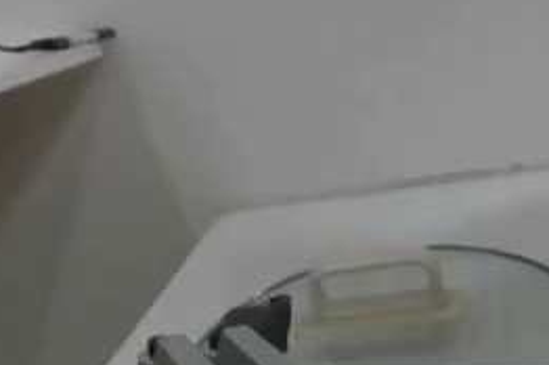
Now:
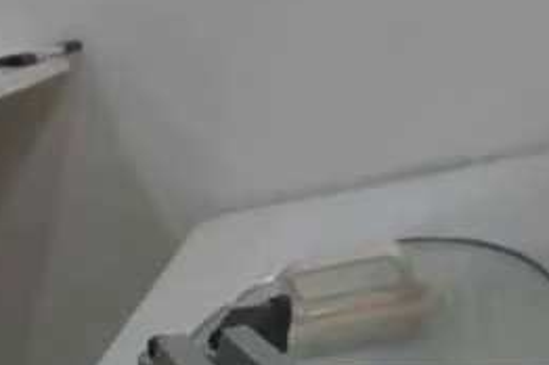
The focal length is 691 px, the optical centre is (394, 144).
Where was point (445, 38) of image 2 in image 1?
[477, 46]
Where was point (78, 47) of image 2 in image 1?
[111, 34]
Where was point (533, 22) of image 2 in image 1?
out of view
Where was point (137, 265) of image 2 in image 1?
[155, 255]
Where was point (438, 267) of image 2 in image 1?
[462, 276]
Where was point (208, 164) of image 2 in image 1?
[232, 159]
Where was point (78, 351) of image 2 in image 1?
[91, 338]
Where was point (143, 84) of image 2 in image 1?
[173, 76]
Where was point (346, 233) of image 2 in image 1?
[368, 236]
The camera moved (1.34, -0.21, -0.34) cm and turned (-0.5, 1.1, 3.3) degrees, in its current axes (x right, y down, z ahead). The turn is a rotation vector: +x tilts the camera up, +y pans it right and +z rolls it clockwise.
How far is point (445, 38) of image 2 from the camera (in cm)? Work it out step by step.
Match in image 1: (477, 46)
Lens distortion: small
Corrected for the turn = (477, 46) rotated by (0.5, -1.1, -3.3) degrees = (458, 36)
Shift in x = 458 - 445 = 13 px
Pixels from centre = 458 - 394 = 64 px
Depth = (focal length × move right - pixels from centre × move ahead) / shift = (691 × 1.34 - 64 × (-0.34)) / 13 = (925.94 - (-21.76)) / 13 = 947.7 / 13 = 72.9 cm
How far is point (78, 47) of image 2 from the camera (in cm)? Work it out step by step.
Match in image 1: (111, 34)
Lens distortion: small
Corrected for the turn = (111, 34) rotated by (0.5, -1.1, -3.3) degrees = (89, 44)
Shift in x = 89 - 78 = 11 px
Pixels from centre = 89 - 394 = -305 px
Depth = (focal length × move right - pixels from centre × move ahead) / shift = (691 × 1.34 - (-305) × (-0.34)) / 11 = (925.94 - 103.7) / 11 = 822.24 / 11 = 74.7 cm
